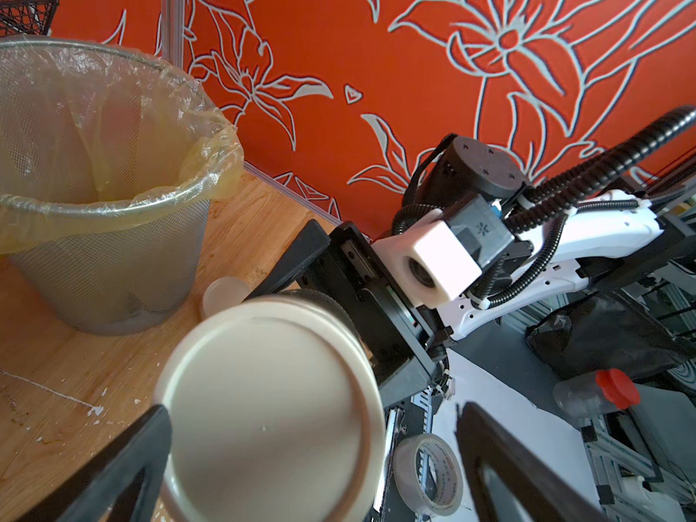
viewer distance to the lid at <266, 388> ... 9 cm
